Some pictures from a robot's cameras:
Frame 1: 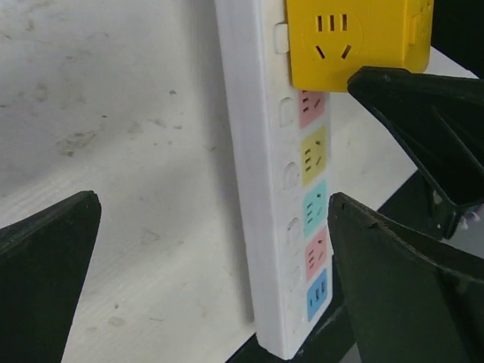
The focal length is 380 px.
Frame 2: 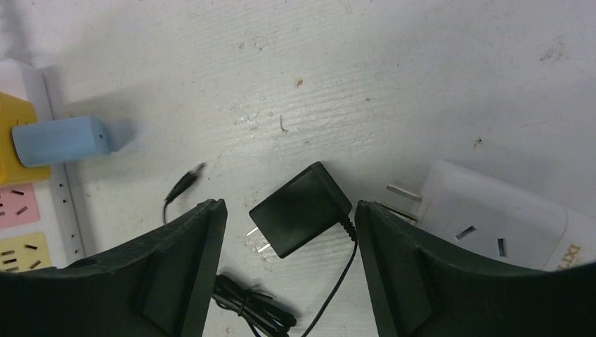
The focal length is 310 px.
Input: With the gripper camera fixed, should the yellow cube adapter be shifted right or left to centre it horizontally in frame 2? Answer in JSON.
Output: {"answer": "right"}
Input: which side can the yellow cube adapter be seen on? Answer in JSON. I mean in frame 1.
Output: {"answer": "right"}
